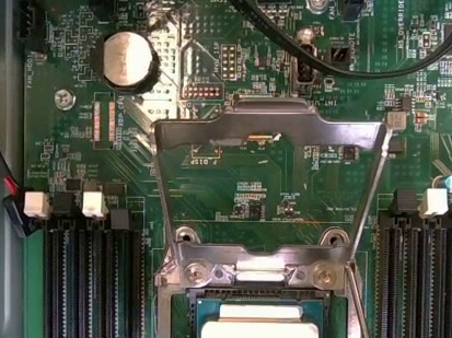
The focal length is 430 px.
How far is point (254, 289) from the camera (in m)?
0.158
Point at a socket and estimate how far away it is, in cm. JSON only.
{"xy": [258, 295], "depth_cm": 15.8}
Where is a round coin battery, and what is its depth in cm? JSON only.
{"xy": [127, 59], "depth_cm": 15.9}
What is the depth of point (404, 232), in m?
0.156
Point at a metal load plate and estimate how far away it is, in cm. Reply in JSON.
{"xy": [268, 121], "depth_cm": 10.7}
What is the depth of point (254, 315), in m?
0.157
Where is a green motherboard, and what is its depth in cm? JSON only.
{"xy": [233, 176], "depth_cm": 16.3}
